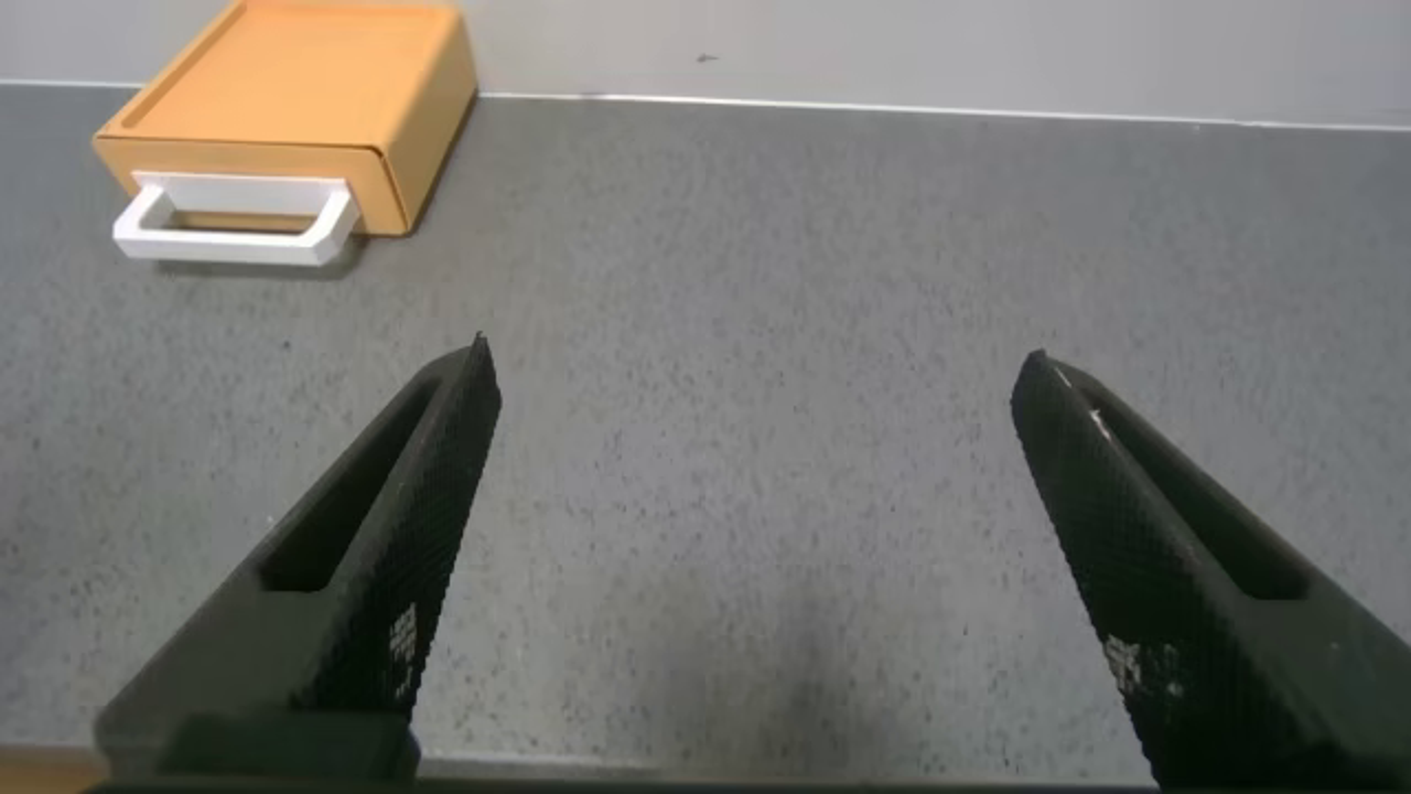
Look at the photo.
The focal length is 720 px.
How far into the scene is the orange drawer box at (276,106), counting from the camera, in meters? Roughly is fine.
0.50 meters
